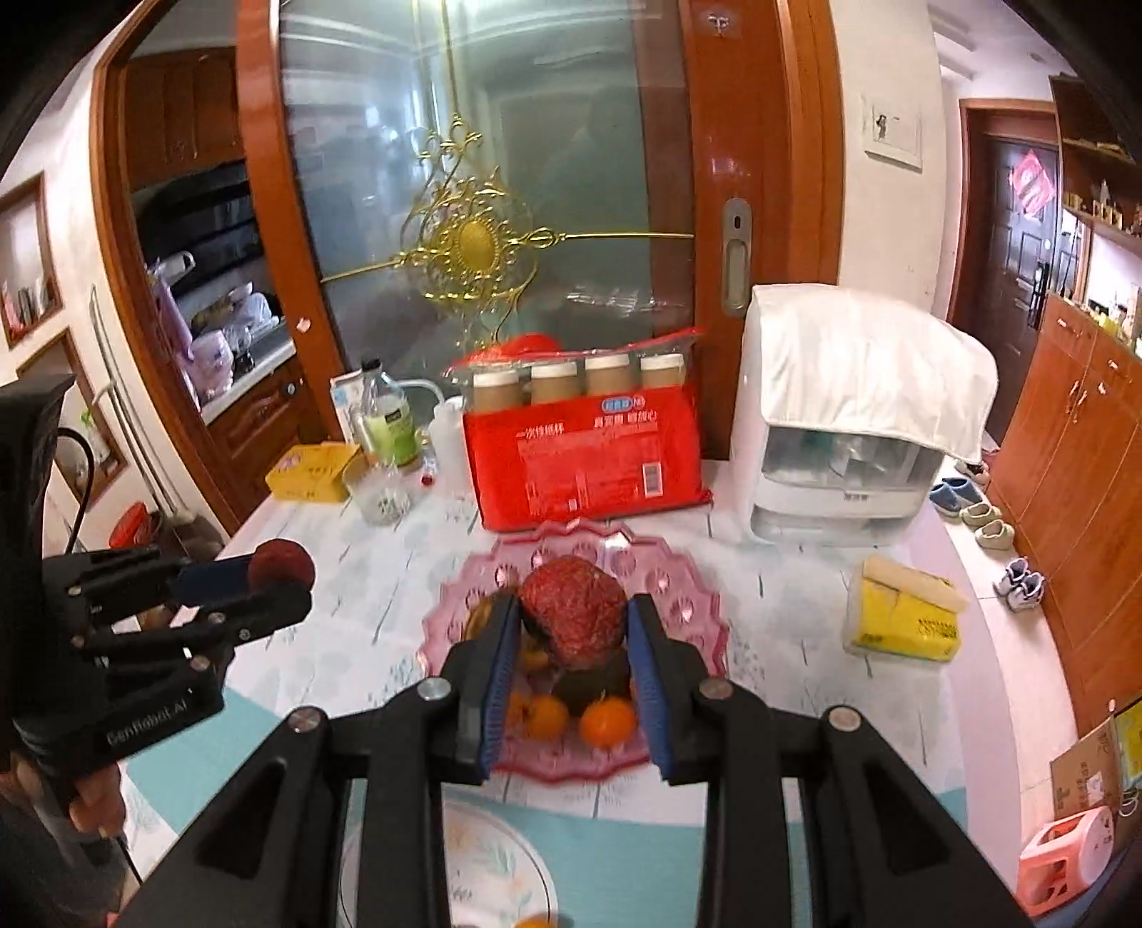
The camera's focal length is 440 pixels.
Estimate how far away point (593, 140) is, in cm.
42.4
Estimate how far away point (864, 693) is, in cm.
33.5
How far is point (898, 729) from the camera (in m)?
0.295
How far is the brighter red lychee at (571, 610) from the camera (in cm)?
12.0
